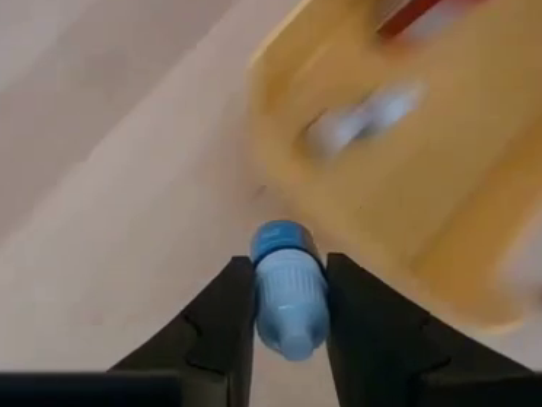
**Question:** delta depth pixel 354,45 vs the tiny light-blue food coloring bottle at 287,293?
**Answer:** approx. 6.4 inches

**Question:** What is the Euclidean distance between the tiny light-blue food coloring bottle at 287,293 and pixel 354,45?
**Answer:** approx. 7.7 inches

**Question:** What's the distance to pixel 191,85 from the camera position?
**Answer:** approx. 9.2 inches

**Question:** Pixel 131,260 and pixel 449,333: which of them is farther from the lens?
**Answer:** pixel 131,260

